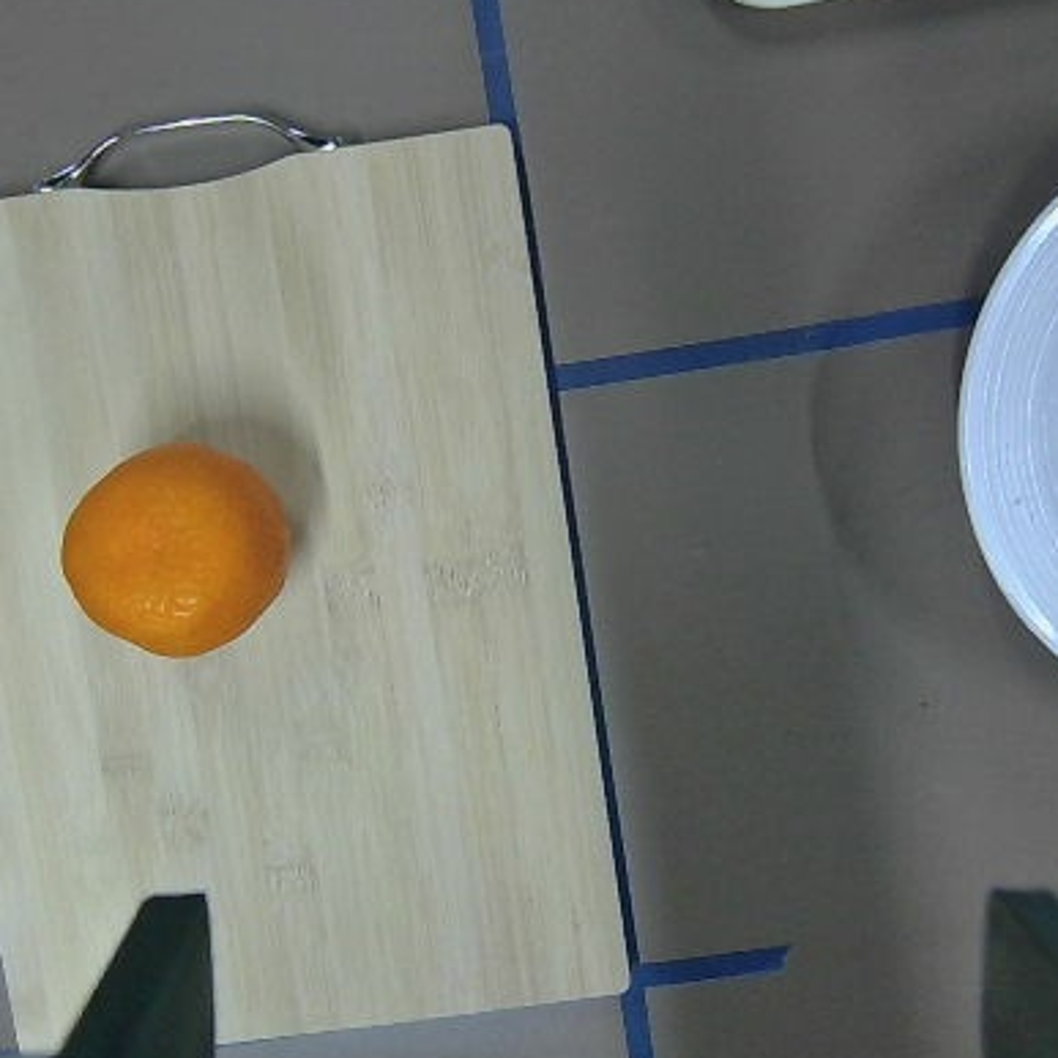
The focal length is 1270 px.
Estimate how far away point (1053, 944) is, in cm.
13.1
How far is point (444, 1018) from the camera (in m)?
0.504
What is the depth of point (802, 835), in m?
0.498
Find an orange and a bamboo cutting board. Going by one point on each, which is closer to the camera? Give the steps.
Orange: at (181, 539), depth ≈ 41.2 cm
Bamboo cutting board: at (375, 780), depth ≈ 48.9 cm
Compare the depths: 41.2 < 48.9
Closer: orange
